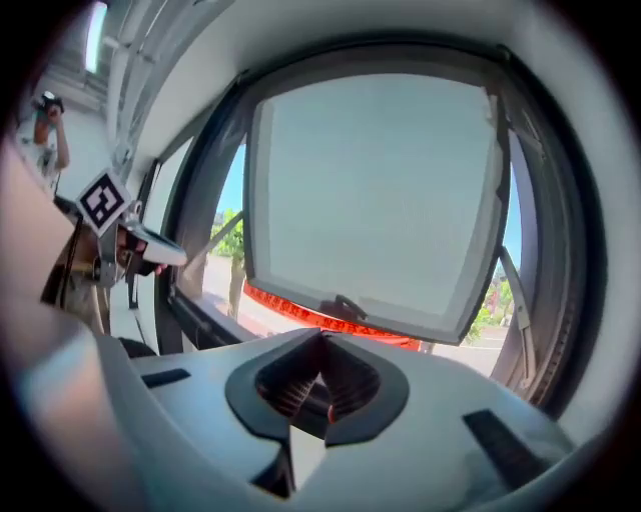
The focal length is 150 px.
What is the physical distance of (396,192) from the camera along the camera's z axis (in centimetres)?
34.9

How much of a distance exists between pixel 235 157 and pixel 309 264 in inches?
18.89

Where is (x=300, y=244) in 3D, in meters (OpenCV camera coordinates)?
(-0.066, -0.027, 0.498)

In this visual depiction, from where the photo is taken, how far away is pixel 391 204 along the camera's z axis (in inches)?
14.23

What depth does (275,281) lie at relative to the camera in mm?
581

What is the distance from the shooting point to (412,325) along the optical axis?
1.282ft

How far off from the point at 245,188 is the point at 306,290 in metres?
0.45

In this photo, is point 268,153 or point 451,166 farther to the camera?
point 268,153

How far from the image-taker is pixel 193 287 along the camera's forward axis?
408 mm

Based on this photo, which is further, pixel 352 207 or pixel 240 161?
pixel 240 161

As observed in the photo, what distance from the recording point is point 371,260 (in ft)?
1.36

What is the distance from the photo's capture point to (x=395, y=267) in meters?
0.39

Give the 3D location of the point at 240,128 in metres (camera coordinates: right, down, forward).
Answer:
(-0.292, -0.453, 0.421)

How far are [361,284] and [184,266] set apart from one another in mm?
537

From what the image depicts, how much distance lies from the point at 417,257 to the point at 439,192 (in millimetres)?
175

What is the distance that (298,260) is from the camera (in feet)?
1.69

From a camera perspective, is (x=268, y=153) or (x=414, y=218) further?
(x=268, y=153)

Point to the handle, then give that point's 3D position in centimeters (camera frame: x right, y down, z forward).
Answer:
[345, 306], at (7.4, 16.8, 45.1)
